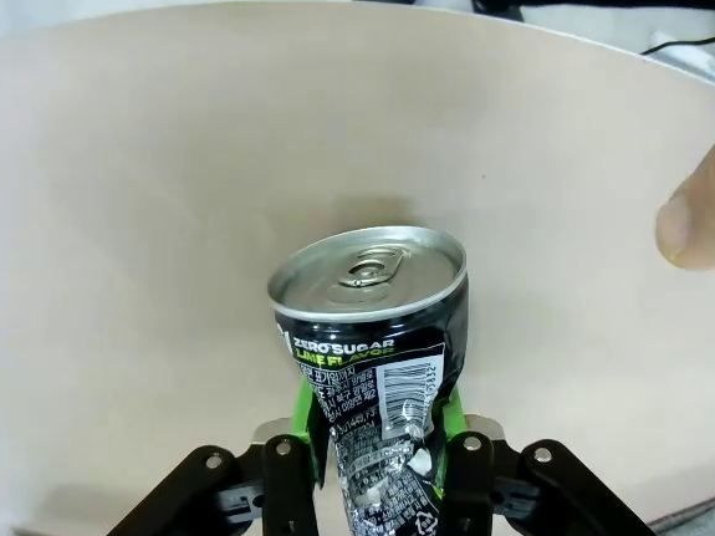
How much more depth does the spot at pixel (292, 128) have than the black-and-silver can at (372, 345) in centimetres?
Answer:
2.4 cm
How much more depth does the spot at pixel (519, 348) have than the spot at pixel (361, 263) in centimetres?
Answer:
4.4 cm
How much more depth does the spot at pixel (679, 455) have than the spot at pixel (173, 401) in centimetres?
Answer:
5.4 cm
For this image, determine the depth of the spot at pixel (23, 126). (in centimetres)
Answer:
11.5 cm
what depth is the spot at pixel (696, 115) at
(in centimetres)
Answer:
13.3 cm
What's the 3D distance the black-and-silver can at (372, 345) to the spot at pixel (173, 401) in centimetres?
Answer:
10.1 cm
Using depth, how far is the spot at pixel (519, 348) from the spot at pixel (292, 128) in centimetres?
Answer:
11.5 cm
